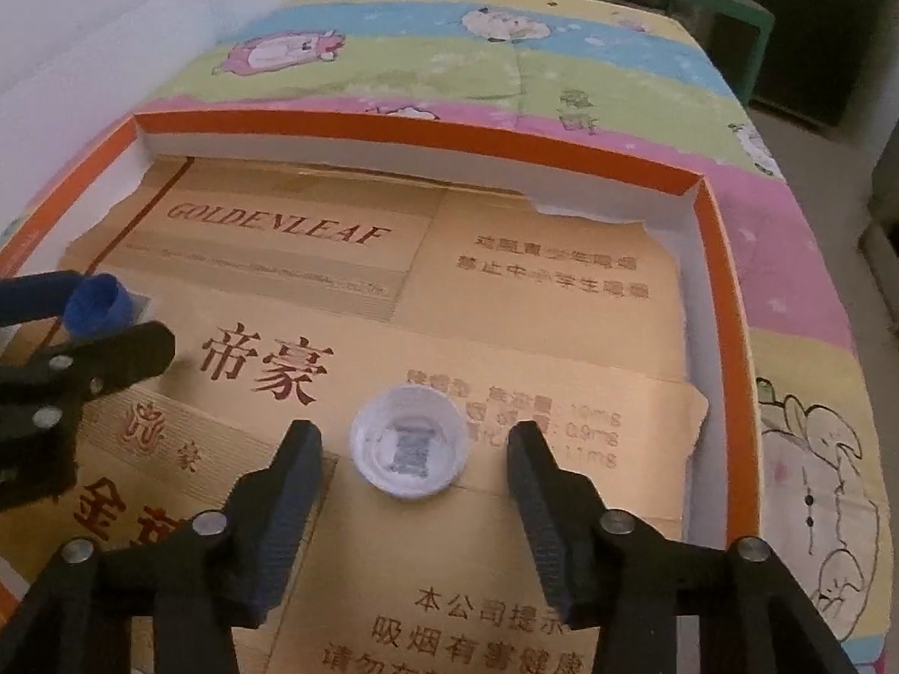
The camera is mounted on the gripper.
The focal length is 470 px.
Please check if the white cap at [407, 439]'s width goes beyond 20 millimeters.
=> Yes.
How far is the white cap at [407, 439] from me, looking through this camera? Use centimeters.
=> Roughly 12.4 centimeters.
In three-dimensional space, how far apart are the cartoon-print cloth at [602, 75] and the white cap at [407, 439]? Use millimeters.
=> It comes to 308 millimeters.
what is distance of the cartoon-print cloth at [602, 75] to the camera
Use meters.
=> Roughly 0.300 meters.
